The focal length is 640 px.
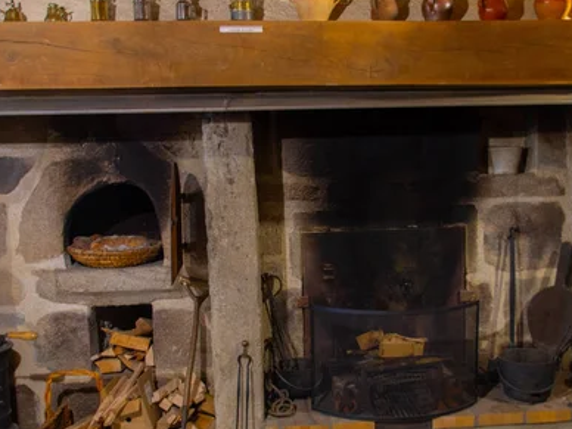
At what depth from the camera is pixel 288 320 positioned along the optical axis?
2888 millimetres

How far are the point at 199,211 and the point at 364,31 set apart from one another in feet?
3.87

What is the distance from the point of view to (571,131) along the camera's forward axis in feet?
9.48

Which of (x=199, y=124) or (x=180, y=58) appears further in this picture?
(x=199, y=124)

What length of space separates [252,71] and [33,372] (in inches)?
69.0

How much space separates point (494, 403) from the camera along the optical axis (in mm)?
2596

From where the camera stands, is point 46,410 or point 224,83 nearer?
point 224,83

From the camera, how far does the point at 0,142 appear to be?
2842 mm

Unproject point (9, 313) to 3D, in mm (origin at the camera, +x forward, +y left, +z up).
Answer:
(2897, 1210, -436)

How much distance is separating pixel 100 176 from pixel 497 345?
1977mm

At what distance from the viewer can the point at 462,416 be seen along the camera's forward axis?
2.50 meters

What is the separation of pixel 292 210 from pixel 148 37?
3.43ft

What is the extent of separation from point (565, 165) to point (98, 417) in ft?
7.69

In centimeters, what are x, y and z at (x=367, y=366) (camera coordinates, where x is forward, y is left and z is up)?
(268, -35, -65)

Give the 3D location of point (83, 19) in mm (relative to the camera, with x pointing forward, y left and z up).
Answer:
(2435, 743, 716)

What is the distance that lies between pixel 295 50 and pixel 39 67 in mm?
814

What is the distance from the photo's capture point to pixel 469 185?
2883 millimetres

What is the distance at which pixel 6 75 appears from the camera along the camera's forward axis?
2.11 m

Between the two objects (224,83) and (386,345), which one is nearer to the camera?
(224,83)

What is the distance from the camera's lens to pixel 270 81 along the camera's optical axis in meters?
2.12

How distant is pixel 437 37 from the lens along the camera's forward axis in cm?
210
